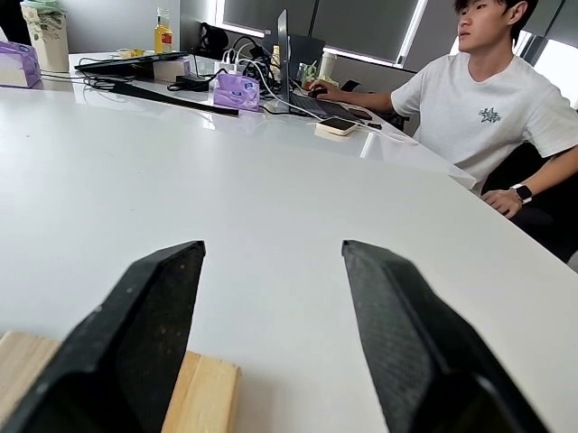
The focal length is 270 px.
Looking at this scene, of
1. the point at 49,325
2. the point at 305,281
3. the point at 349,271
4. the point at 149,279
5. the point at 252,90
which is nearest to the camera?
the point at 149,279

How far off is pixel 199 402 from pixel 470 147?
1.02 meters

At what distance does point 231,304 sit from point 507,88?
103.5 centimetres

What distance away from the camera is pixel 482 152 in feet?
2.79

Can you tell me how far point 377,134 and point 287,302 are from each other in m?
0.75

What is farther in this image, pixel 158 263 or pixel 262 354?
pixel 262 354

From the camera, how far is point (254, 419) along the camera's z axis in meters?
0.13

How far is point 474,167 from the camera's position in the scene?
87.6 centimetres

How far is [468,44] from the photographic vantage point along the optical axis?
0.81 meters

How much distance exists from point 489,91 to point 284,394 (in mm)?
1045

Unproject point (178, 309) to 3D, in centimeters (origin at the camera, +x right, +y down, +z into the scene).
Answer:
(-3.0, 2.2, 7.9)

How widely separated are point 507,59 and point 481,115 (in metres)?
0.17

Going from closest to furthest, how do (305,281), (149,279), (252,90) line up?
(149,279) → (305,281) → (252,90)

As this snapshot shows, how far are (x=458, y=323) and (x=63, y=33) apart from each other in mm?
883

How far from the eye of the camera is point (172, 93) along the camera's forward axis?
2.245 ft

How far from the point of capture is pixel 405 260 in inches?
2.88

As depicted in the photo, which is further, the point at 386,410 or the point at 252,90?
the point at 252,90

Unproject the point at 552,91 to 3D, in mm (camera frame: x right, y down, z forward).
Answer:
(760, -399, 762)

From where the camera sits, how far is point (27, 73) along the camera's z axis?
48.1 cm

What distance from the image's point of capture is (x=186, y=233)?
236mm

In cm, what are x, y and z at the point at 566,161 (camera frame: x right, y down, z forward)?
(80.2, -20.0, 76.8)

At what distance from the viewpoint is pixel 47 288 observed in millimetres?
165

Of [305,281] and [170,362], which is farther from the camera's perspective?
[305,281]
